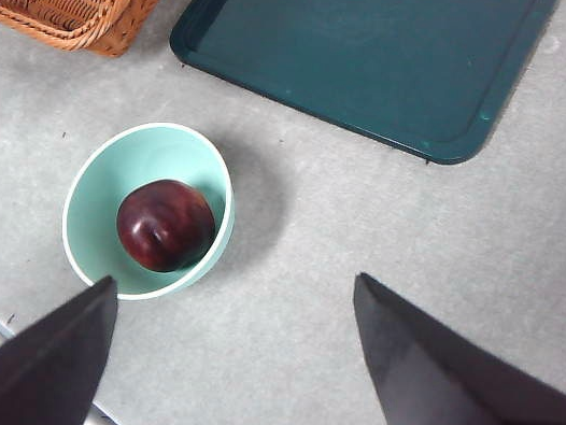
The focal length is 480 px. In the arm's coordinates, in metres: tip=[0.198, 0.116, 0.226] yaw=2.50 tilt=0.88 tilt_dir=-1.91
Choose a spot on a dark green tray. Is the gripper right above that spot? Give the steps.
Dark green tray: pixel (366, 37)
Where the gripper would land: (344, 365)
Offset right in the image ~ 0.039 m
Offset up in the image ~ 0.233 m
Image right, in the arm's axes = (cos(yaw), sin(yaw)) = (cos(2.50), sin(2.50)) = (-0.801, 0.598)
Image up, in the arm's axes = (-sin(yaw), cos(yaw)) = (-0.598, -0.801)
Move = offset right * image right + offset up * image up = 0.039 * (-0.801, 0.598) + 0.233 * (-0.598, -0.801) = (-0.171, -0.163) m
Target = tip + move = (0.198, 0.116) + (-0.171, -0.163) = (0.027, -0.047) m
Length of the move = sqrt((-0.171)**2 + (-0.163)**2) = 0.236 m
Lined up (within 0.02 m)? 0.236 >= 0.02, so no
